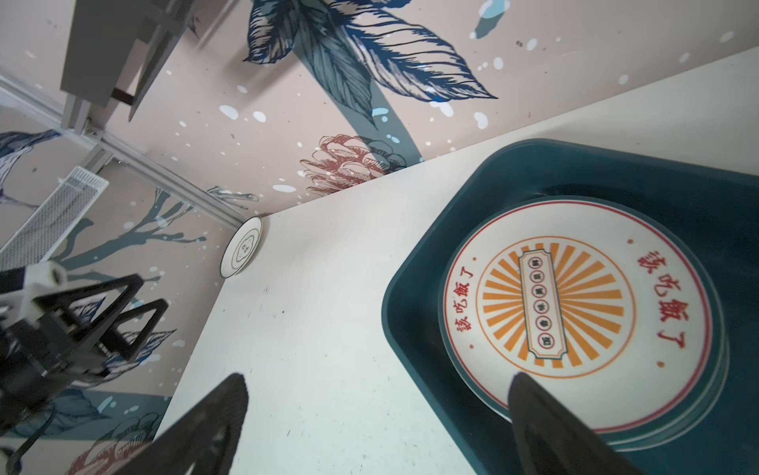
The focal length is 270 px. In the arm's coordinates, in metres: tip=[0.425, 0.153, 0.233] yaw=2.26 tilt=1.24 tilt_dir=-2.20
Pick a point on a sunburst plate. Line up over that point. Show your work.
Sunburst plate: pixel (575, 313)
Going straight down, the gripper lands at: (520, 433)
Error right in the picture ≈ 0.073 m
Error up in the picture ≈ 0.064 m
Picture right, in the arm's axes = (cos(yaw), sin(yaw)) = (cos(2.26), sin(2.26)) = (-0.636, 0.772)
Picture up, in the arm's axes = (-sin(yaw), cos(yaw)) = (-0.772, -0.636)
Move = error right * picture right + error up * picture up = 0.073 * (-0.636, 0.772) + 0.064 * (-0.772, -0.636) = (-0.096, 0.016) m
New position = tip + move = (0.425, 0.153) + (-0.096, 0.016) = (0.329, 0.169) m
Distance to move = sqrt((-0.096)^2 + 0.016^2) = 0.097 m
Lined up before moving (within 0.02 m)? 0.097 >= 0.02, so no
